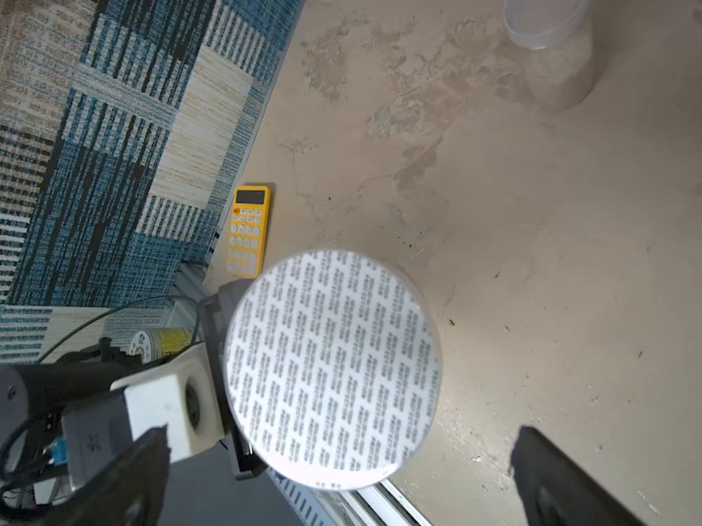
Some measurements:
**Question:** At what distance from the camera does the yellow calculator at x=249, y=212 appear? (Unit: m) Round it. Return JSON.
**Answer:** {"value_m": 0.59}

**Question:** Wider than 0.06 m? I mean the round grey-printed lid at x=331, y=368. Return JSON.
**Answer:** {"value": true}

**Question:** Estimate the distance that separates the round grey-printed lid at x=331, y=368 and the yellow calculator at x=249, y=212. (Unit: m) Round it. Return JSON.
**Answer:** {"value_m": 0.49}

